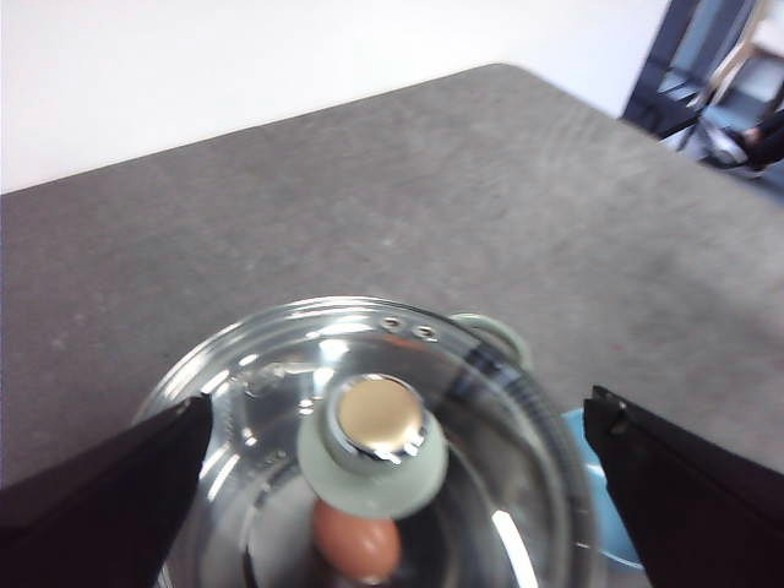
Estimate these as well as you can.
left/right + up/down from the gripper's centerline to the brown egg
Go 2.3 cm to the left and 17.7 cm down.
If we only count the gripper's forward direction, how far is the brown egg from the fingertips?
13.5 cm or so.
